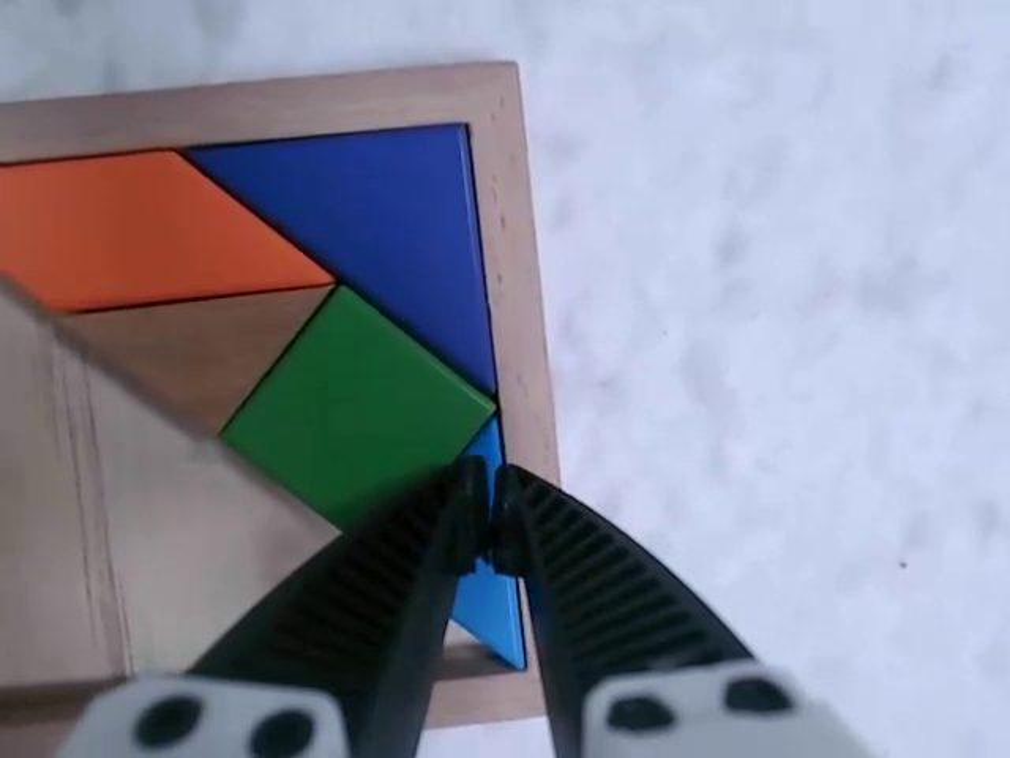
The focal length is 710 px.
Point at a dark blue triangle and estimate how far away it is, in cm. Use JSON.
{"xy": [379, 221], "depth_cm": 12.8}
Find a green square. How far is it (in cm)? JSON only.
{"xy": [355, 401], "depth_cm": 13.2}
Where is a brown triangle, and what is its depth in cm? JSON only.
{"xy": [204, 356], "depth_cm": 12.9}
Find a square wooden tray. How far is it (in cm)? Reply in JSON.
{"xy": [502, 188], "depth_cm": 13.0}
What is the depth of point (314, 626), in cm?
9.0
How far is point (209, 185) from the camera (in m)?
0.126
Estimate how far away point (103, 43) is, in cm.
13.1
